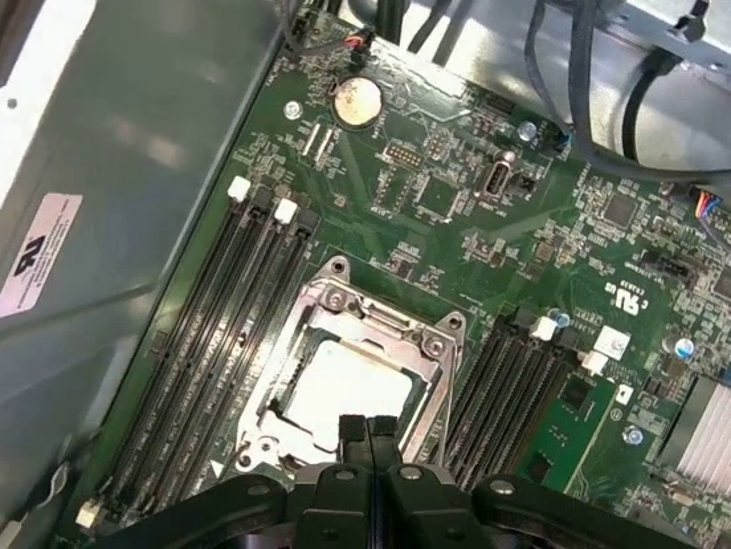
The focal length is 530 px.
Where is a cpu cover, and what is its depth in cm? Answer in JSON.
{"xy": [379, 325], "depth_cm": 22.1}
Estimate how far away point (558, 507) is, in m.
0.100
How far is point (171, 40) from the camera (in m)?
0.131
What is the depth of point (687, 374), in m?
0.228
